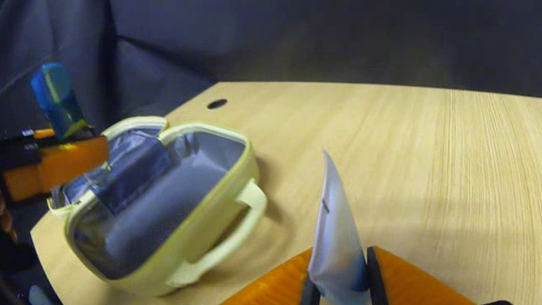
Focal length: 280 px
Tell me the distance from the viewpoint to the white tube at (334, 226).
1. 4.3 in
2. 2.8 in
1. 4.3 in
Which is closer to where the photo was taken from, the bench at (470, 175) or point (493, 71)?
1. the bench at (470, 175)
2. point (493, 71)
1. the bench at (470, 175)
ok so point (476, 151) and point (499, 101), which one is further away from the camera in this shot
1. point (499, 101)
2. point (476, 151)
1. point (499, 101)
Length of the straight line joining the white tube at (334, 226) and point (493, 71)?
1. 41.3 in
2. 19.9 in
2. 19.9 in
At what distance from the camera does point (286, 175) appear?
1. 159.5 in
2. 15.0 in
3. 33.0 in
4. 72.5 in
2. 15.0 in
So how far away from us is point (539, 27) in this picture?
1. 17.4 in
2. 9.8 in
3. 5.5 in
2. 9.8 in
